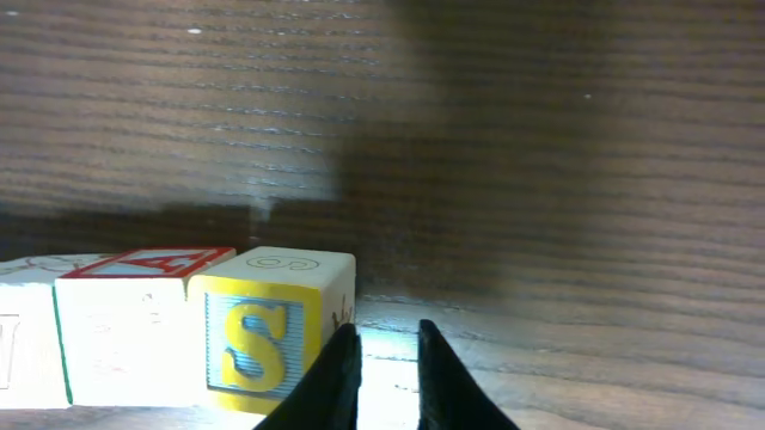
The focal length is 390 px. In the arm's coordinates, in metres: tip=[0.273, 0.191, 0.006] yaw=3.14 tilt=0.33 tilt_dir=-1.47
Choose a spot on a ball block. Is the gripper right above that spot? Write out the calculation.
Ball block: pixel (32, 376)
Going straight down, the gripper lands at: (380, 327)
Offset right in the picture ≈ -0.076 m
Offset up in the picture ≈ 0.000 m
Picture right, in the arm's axes = (cos(yaw), sin(yaw)) = (cos(3.14), sin(3.14)) = (-1.000, 0.002)
Picture up, in the arm's axes = (-sin(yaw), cos(yaw)) = (-0.002, -1.000)
Move = offset right × picture right + offset up × picture up = -0.076 × (-1.000, 0.002) + 0.000 × (-0.002, -1.000) = (0.076, 0.000) m
Goal = tip + move = (0.273, 0.191) + (0.076, 0.000) = (0.349, 0.191) m
Length of the move = √(0.076² + 0.000²) = 0.076 m
Lined up (within 0.02 m)? 0.076 ≥ 0.02, so no
